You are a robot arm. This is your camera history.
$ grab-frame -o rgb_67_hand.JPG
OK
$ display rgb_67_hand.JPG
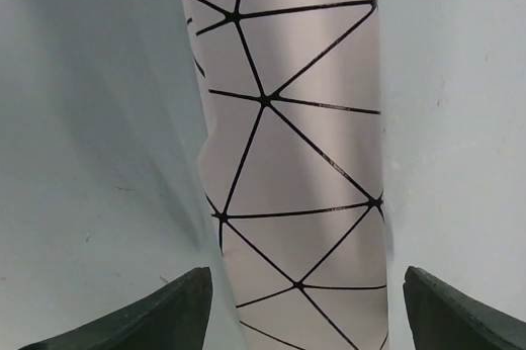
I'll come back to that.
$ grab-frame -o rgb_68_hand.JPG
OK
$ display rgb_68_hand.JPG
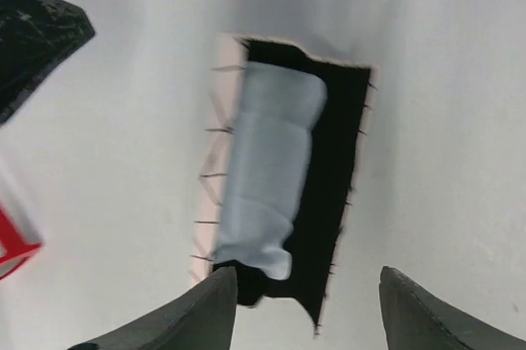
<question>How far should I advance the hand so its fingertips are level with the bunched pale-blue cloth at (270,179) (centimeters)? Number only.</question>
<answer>10.8</answer>
